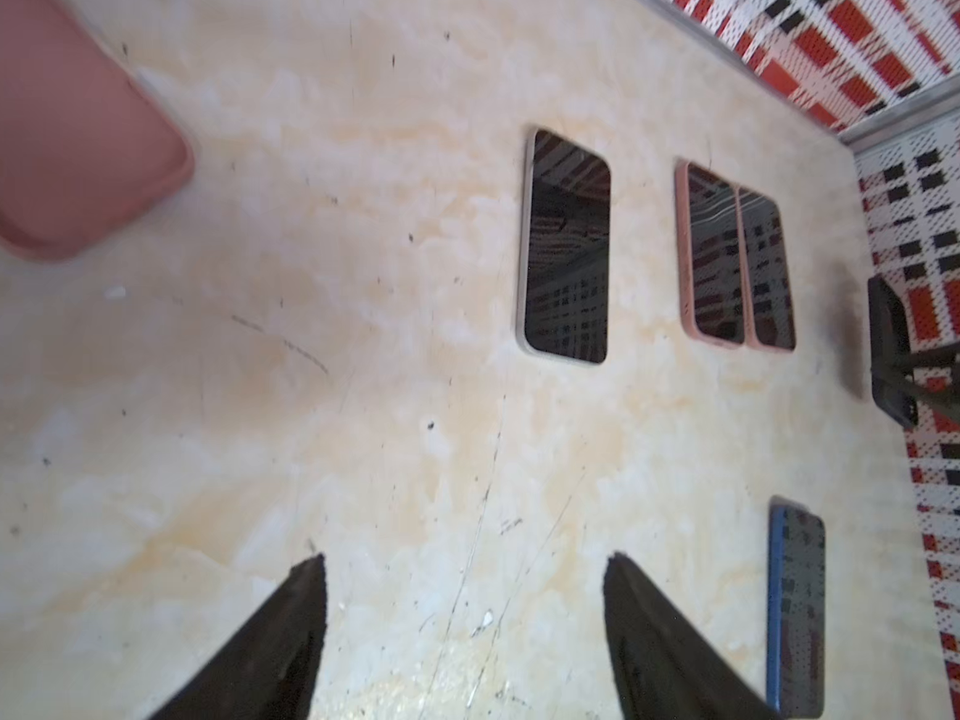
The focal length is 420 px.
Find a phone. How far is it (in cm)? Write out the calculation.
Position in the image: (562, 310)
Endpoints: (560, 357), (571, 142)
Span in the image = sqrt((571 - 560)^2 + (357 - 142)^2) = 215 px
True span: about 14.4 cm
Depth = focal length * true span / span in the image = 420 * 14.4 / 215 = 28.1 cm
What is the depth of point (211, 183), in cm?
18.9
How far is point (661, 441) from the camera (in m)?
0.305
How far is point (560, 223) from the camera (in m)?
0.278
